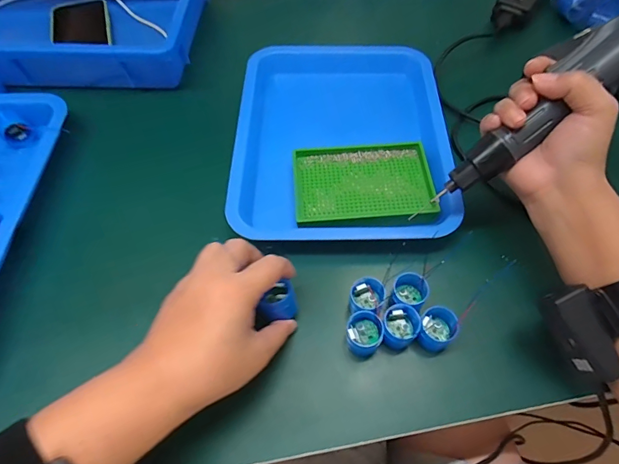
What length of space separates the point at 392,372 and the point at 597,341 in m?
0.150

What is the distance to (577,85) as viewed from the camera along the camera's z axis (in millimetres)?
264

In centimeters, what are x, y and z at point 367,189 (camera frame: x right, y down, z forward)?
(6.0, -4.3, 39.0)

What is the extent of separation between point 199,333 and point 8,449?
0.342ft

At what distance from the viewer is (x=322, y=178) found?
400mm

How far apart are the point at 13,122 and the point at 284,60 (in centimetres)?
31.0

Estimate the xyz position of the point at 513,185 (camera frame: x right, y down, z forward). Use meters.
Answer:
(0.172, -0.040, 0.316)

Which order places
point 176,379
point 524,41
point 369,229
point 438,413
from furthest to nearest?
point 524,41 > point 369,229 > point 438,413 > point 176,379

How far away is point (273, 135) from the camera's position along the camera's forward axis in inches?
21.17

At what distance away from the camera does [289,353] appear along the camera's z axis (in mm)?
328

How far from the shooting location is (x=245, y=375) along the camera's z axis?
0.264m

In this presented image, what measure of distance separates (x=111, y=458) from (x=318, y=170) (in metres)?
0.291

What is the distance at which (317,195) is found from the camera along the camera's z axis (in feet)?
1.272

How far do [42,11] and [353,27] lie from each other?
1.634 ft

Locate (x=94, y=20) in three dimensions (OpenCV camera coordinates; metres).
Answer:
(-0.313, -0.312, 0.603)

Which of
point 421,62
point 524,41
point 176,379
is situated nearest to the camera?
point 176,379

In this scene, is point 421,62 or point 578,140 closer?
point 578,140

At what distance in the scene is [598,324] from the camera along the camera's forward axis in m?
0.258

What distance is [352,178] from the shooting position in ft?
1.307

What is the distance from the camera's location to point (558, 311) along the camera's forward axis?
0.259m

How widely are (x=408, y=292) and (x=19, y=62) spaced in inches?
20.29

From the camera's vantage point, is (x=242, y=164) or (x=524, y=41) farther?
(x=524, y=41)
